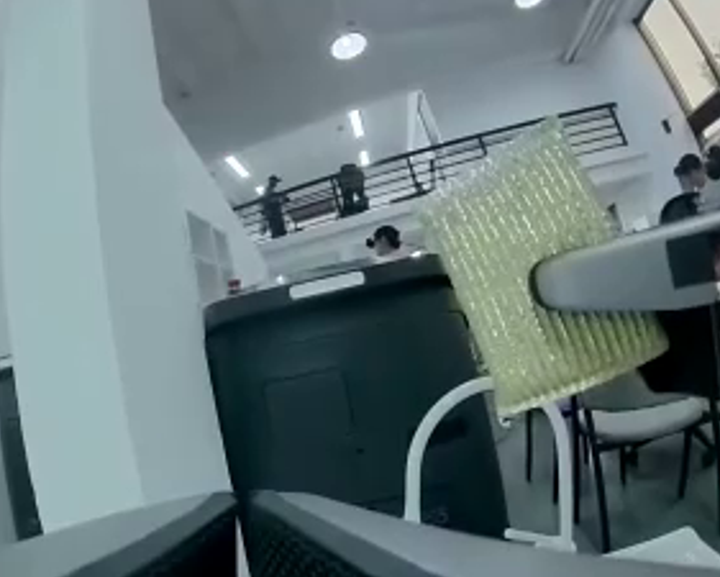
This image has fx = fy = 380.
Question: Do you think the spot at (37, 16) or the spot at (552, 167) is closer to the camera? Format: JSON
Answer: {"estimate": "spot at (552, 167)"}

Question: What is the distance between the camera and the spot at (511, 55), in centimeters? Format: JSON
Answer: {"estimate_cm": 652.3}

Question: What's the z-distance of the spot at (439, 452) from the camera, in centimeters? Format: JSON
Answer: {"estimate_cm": 70.6}

Question: Is the spot at (413, 357) nearer than 120 centimeters to the camera or not? Format: JSON
Answer: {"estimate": true}

